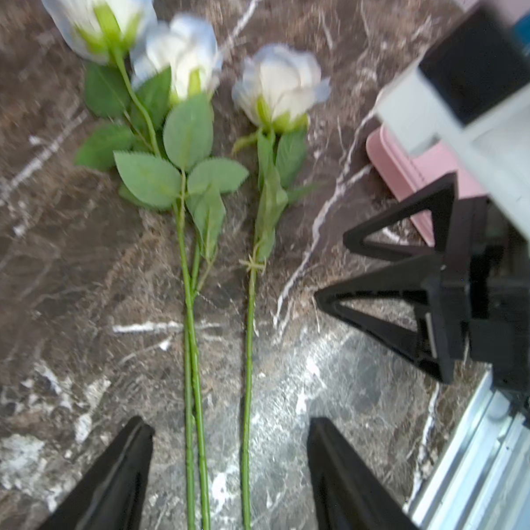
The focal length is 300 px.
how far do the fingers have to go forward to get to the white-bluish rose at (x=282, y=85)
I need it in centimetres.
21.6

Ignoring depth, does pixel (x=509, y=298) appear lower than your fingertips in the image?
No

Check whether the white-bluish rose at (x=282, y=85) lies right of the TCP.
Yes

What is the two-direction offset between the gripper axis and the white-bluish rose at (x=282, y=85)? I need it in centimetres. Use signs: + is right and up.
[4.3, 10.1]

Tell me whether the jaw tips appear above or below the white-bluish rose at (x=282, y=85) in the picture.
Below

